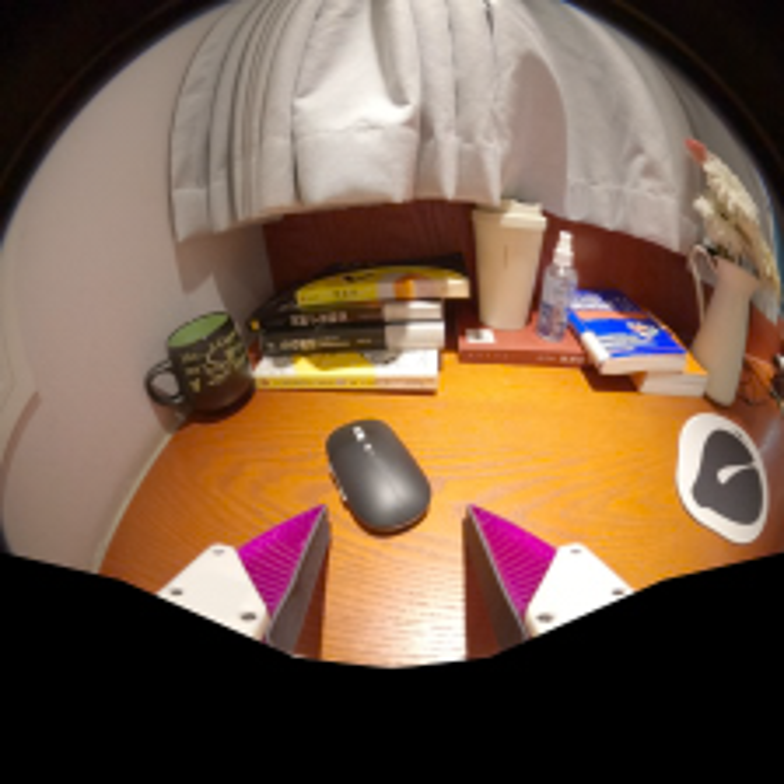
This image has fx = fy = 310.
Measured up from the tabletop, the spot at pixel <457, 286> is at 9 centimeters.
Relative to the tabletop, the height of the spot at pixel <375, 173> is 22 centimeters.
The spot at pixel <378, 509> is 2 centimeters above the tabletop.
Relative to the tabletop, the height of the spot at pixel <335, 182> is 21 centimeters.
